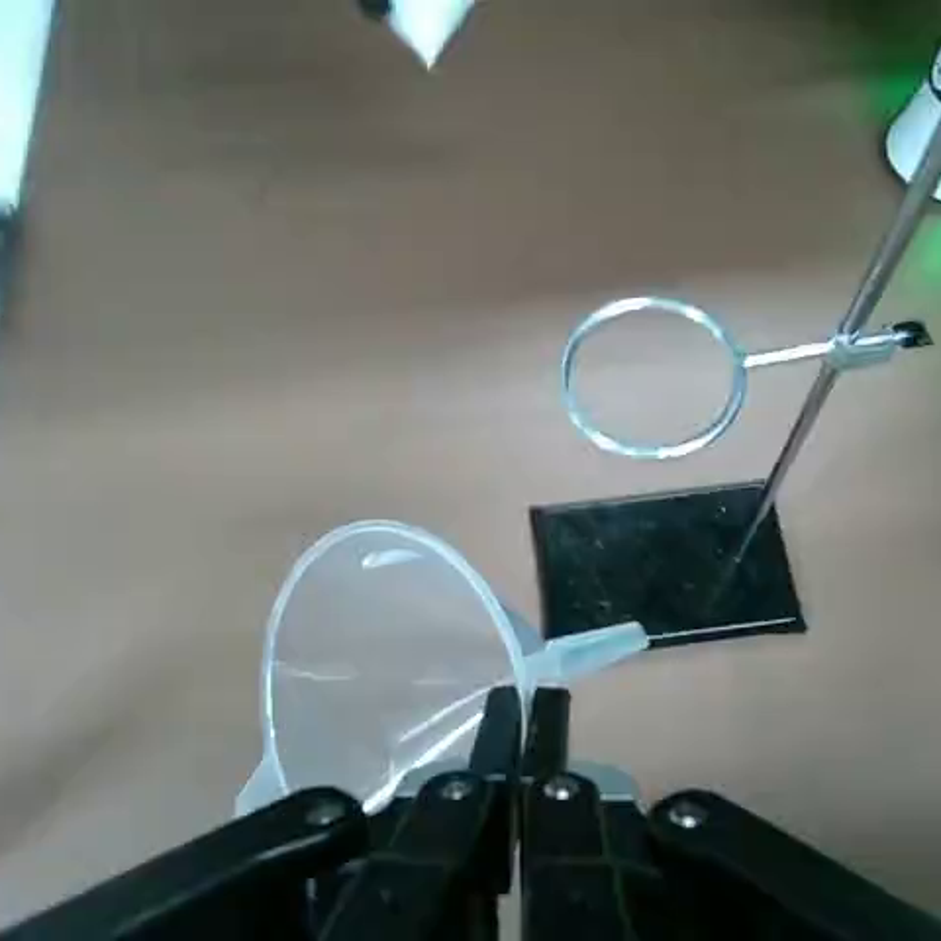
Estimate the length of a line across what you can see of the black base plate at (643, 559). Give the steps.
True size ~ 20.3 cm
Opposite edges: (539, 582), (785, 556)
Size in pixels = sqrt((785 - 539)**2 + (582 - 556)**2) = 247 px
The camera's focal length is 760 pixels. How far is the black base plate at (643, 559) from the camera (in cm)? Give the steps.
Distance = focal length * true size / size in pixels = 760 * 20.3 / 247 = 62.5 cm
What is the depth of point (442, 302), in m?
0.746
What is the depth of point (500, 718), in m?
0.137
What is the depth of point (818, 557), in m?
0.633
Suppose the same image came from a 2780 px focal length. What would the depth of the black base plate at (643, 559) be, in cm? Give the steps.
Distance = focal length * true size / size in pixels = 2780 * 20.3 / 247 = 228.5 cm
